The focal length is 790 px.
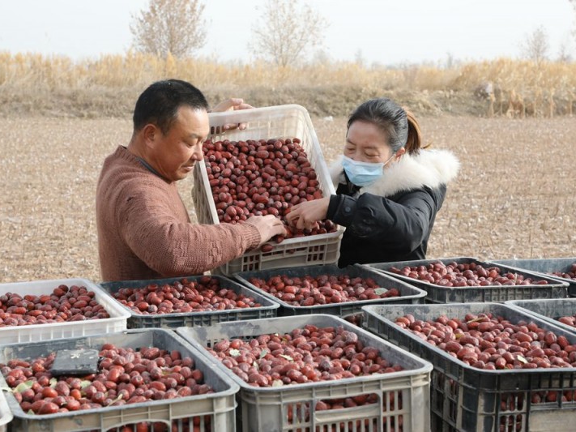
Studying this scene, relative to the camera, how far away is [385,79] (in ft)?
94.9

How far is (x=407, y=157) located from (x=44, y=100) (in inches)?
842

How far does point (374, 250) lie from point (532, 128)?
18977 mm

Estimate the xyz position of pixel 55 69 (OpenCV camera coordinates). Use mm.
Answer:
(-7562, -4769, 25684)

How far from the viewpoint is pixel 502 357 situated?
2.77 m

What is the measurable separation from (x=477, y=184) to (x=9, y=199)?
25.6 ft

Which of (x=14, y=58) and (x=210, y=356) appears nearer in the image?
(x=210, y=356)

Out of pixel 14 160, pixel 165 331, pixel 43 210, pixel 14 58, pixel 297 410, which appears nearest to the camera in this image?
pixel 297 410

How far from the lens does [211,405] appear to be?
2.27 metres

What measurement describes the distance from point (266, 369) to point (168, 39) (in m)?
38.2

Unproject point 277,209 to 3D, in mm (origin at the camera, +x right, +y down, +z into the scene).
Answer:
(-54, -33, 4031)

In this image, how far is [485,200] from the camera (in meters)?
12.5

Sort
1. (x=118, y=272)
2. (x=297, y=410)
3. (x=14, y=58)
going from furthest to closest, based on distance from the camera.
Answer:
(x=14, y=58) → (x=118, y=272) → (x=297, y=410)

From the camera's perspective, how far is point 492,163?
1609cm

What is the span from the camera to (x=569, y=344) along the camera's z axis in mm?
2983

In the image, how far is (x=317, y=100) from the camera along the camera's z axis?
25794 millimetres

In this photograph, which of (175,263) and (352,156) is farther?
(352,156)

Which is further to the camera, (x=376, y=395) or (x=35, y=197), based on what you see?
(x=35, y=197)

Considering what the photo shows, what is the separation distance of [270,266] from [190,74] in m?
23.8

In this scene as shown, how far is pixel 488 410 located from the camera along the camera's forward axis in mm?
2494

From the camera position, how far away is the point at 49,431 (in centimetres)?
214

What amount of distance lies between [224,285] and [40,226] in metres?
7.02

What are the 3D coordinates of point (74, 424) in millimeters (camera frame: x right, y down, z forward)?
(-581, 568, 2154)
